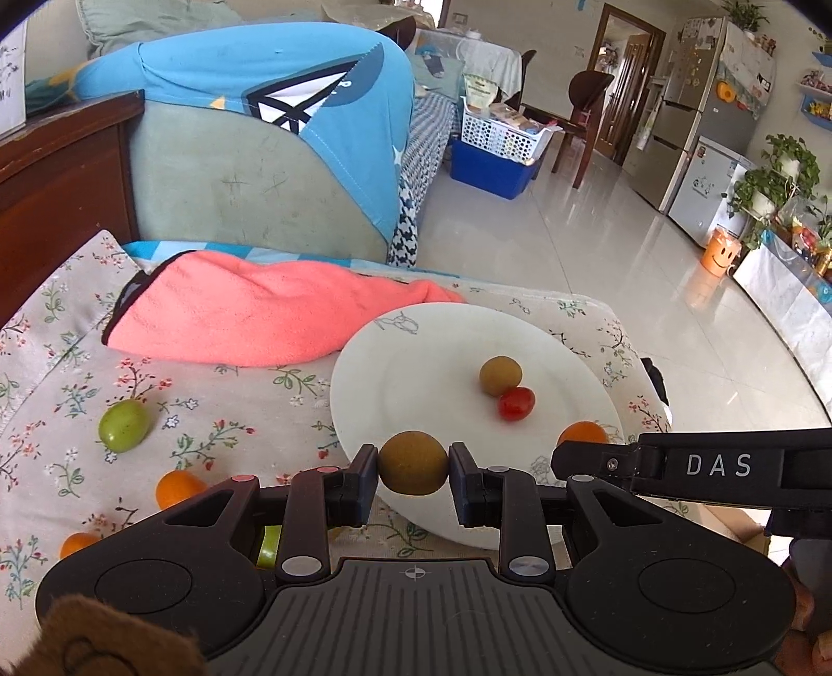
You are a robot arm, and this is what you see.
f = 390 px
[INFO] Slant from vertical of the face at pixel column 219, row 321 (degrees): 76
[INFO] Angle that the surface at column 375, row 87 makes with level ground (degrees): 87
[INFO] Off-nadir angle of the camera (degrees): 52
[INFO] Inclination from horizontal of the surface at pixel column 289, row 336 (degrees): 32
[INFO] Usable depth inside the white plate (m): 0.013
